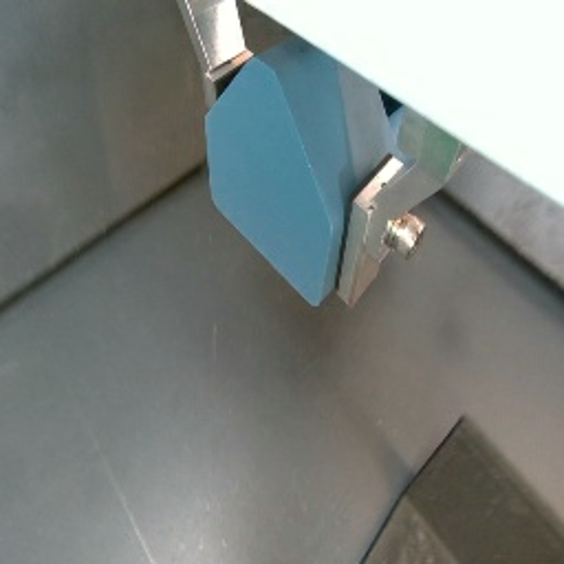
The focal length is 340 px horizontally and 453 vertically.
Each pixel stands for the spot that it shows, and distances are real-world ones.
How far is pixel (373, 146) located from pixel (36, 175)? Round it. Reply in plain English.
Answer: That's roughly 8 inches.
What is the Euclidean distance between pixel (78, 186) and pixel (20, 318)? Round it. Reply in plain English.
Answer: About 3 inches, straight-line.
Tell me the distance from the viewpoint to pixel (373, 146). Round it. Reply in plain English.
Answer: 5 inches.
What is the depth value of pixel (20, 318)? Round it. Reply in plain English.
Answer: The depth is 8 inches.
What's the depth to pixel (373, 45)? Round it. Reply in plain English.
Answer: Estimated at 3 inches.
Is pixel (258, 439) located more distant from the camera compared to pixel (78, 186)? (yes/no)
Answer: No
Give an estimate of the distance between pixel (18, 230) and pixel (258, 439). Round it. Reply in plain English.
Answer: Somewhere around 7 inches.
